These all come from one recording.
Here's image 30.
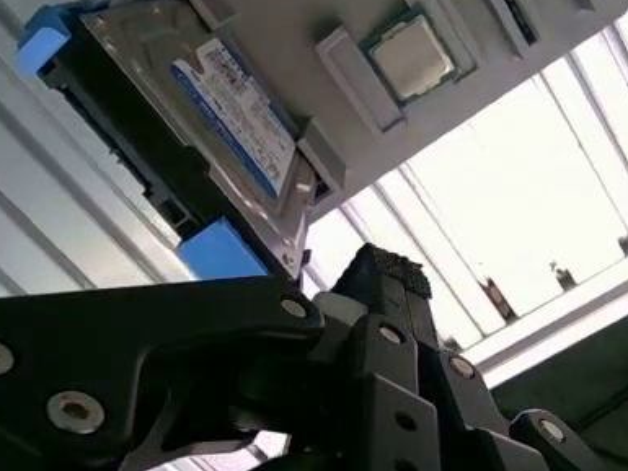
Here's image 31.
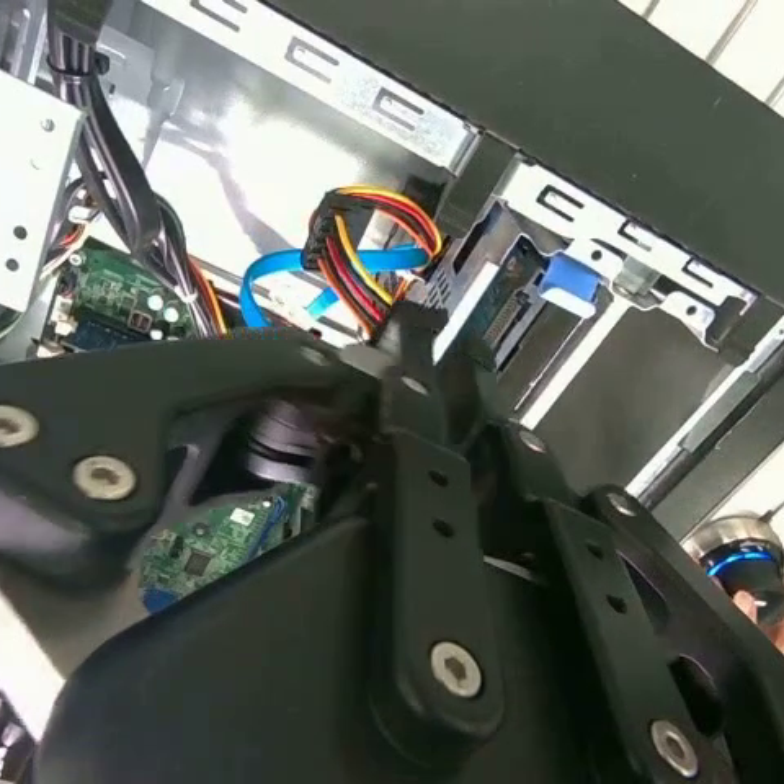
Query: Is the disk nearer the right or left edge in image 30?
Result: Left.
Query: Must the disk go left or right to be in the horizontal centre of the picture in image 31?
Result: Left.
